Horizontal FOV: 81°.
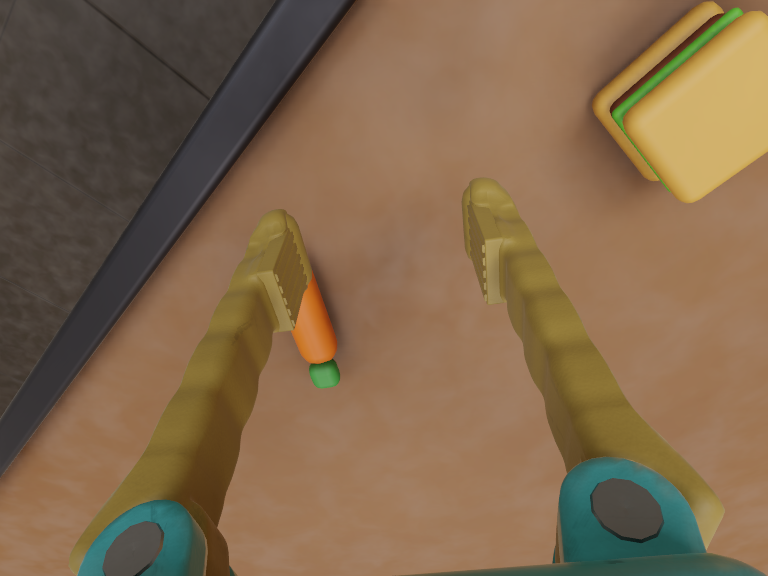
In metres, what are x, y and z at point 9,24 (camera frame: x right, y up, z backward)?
(-0.748, 0.526, -0.896)

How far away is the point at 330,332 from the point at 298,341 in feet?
0.065

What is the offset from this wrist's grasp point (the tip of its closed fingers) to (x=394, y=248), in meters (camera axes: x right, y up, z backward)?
(0.006, 0.002, -0.081)

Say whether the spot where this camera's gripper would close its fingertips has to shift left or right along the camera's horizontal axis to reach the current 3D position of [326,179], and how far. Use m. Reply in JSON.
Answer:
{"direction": "left", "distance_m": 0.029}

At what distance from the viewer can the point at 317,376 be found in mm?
278

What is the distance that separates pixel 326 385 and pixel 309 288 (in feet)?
0.230

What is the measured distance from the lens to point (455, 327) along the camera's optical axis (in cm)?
29.1

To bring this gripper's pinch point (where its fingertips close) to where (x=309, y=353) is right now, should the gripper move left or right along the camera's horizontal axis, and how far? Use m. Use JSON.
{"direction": "left", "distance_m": 0.045}

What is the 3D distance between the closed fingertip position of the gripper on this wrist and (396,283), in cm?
9.7

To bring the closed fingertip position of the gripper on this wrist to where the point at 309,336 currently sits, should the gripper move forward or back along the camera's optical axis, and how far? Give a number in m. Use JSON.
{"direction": "forward", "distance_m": 0.087}

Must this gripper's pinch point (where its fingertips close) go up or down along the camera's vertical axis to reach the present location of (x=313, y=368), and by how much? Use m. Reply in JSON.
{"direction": "down", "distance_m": 0.071}

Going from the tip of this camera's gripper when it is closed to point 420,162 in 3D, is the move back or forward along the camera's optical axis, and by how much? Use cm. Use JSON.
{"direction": "forward", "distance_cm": 5.2}

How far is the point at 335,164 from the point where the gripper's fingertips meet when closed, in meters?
0.071

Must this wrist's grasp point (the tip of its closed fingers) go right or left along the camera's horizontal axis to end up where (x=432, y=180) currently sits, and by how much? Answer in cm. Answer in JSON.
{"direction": "right", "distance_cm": 2.6}

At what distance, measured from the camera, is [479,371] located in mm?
315

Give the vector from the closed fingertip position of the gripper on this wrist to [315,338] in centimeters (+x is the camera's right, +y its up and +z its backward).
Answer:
(-4.0, -5.1, -8.9)

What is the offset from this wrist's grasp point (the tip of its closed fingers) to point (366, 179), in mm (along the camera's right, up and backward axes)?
(-9, 36, -57)

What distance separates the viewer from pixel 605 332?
0.295 meters

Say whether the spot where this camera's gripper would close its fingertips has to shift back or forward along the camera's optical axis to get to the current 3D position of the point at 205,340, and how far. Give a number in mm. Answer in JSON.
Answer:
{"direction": "back", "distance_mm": 56}
